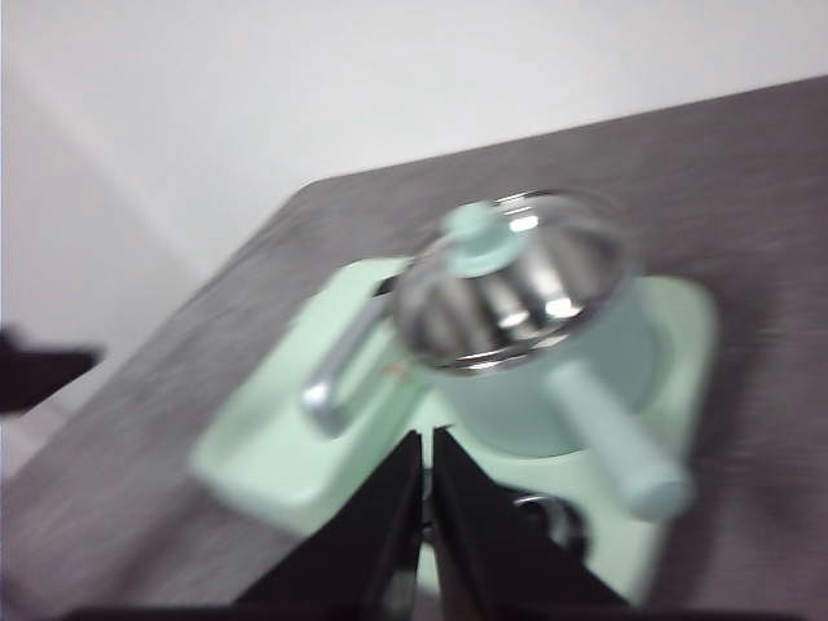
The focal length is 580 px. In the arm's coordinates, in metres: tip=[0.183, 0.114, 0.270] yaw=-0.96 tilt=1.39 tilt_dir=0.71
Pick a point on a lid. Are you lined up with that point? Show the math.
Lid: at (518, 291)
Going straight down, the gripper lands: below the image
Gap right in the image: about 0.008 m
Gap up in the image: about 0.209 m
Image right, in the arm's axes = (cos(yaw), sin(yaw)) = (cos(-0.96), sin(-0.96)) = (0.574, -0.819)
Image up, in the arm's axes = (-sin(yaw), cos(yaw)) = (0.819, 0.574)
Move = gap right * image right + gap up * image up = 0.008 * (0.574, -0.819) + 0.209 * (0.819, 0.574) = (0.176, 0.113) m
Target = tip + move = (0.183, 0.114) + (0.176, 0.113) = (0.359, 0.227) m
Length of the move = sqrt(0.176^2 + 0.113^2) = 0.209 m
Lined up (within 0.02 m)? 0.209 >= 0.02, so no
